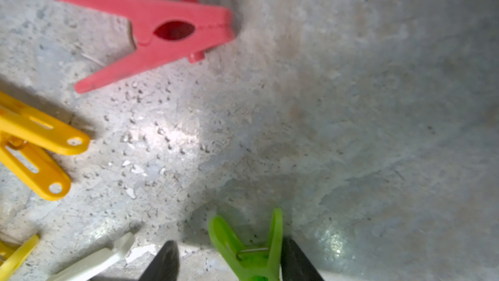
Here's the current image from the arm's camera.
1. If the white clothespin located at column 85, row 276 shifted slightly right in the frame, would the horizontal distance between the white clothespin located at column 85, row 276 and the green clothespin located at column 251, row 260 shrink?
yes
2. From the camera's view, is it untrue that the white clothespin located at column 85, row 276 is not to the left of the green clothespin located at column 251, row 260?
yes
